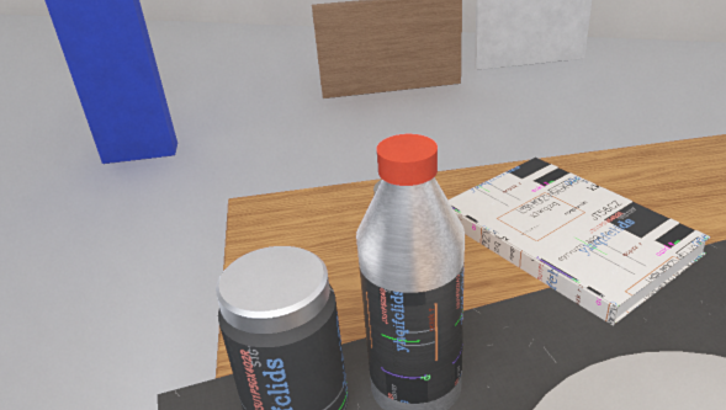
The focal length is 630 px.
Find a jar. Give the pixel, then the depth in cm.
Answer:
(284, 344), 32.1 cm

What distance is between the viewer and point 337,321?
350mm

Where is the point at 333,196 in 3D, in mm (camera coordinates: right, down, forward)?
(-27, -8, 601)

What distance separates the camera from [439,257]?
315mm

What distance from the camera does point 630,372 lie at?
0.370m

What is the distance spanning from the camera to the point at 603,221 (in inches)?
19.88

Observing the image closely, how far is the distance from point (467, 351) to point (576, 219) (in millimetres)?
163

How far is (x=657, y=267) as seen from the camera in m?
0.450

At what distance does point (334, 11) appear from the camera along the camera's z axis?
100.20 inches

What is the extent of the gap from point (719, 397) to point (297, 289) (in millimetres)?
255

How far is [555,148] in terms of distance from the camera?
2.229m

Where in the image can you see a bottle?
(412, 283)

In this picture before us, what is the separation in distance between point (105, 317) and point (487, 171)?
1.329 meters

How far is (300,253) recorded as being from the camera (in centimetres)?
35.3

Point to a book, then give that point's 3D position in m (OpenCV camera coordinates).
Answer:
(578, 237), at (0.171, 0.025, 0.489)

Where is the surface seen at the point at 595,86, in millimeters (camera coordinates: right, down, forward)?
(1002, -509, 2662)
